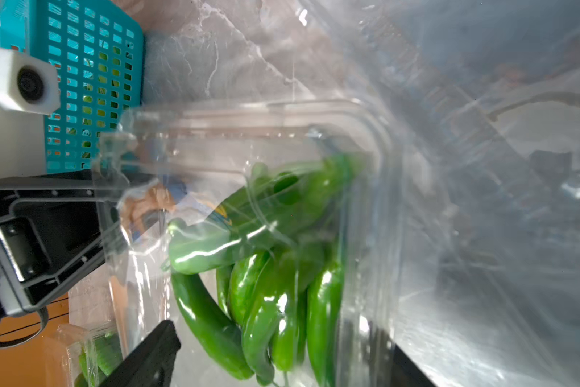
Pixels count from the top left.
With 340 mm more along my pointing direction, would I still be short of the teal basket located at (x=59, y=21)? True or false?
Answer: false
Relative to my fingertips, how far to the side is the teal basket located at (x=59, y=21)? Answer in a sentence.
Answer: The left/right displacement of the teal basket located at (x=59, y=21) relative to the tool tip is 182 mm left.
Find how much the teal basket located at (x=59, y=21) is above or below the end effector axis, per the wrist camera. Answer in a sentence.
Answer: In the tool frame, the up-or-down offset from the tool line to the teal basket located at (x=59, y=21) is 119 mm up.
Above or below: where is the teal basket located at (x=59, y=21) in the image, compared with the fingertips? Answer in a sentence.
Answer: In the image, the teal basket located at (x=59, y=21) is above the fingertips.
